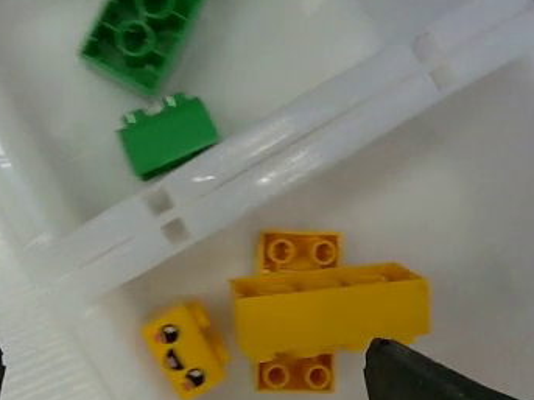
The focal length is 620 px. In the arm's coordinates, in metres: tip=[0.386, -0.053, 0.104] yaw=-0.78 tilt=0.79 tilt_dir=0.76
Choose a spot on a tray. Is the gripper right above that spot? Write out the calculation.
Tray: at (154, 215)
Where the gripper would land: (177, 313)
Error right in the image ≈ -0.007 m
Error up in the image ≈ 0.034 m
Image right, in the arm's axes = (cos(yaw), sin(yaw)) = (cos(-0.78), sin(-0.78)) = (0.711, -0.703)
Image up, in the arm's axes = (-sin(yaw), cos(yaw)) = (0.703, 0.711)
Move = error right × image right + error up × image up = -0.007 × (0.711, -0.703) + 0.034 × (0.703, 0.711) = (0.019, 0.029) m
Goal = tip + move = (0.386, -0.053) + (0.019, 0.029) = (0.405, -0.024) m
Length of the move = √(0.019² + 0.029²) = 0.035 m
Lined up (within 0.02 m)? 0.035 ≥ 0.02, so no
